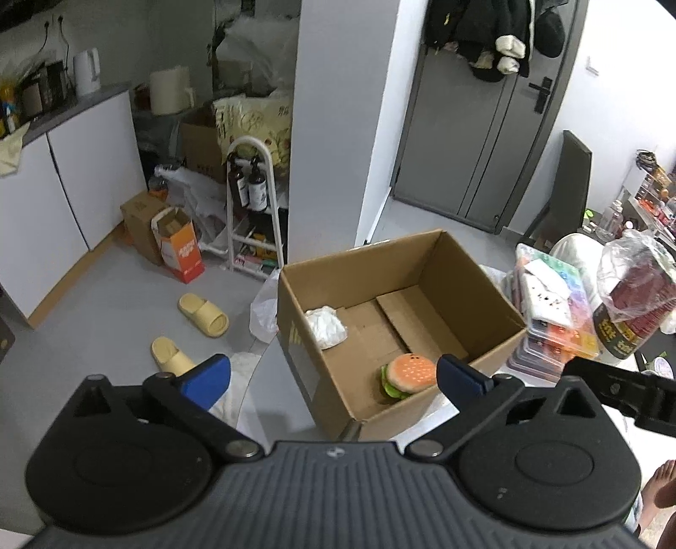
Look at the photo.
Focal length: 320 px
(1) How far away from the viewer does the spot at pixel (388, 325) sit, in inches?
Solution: 14.6 in.
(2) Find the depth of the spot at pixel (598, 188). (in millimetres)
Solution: 1312 mm.
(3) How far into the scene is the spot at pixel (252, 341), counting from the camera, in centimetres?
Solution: 112.4 cm.
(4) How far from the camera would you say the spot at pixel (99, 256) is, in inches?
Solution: 50.6 in.
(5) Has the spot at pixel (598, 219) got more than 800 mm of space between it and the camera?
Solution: Yep.
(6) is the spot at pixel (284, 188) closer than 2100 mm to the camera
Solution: Yep.
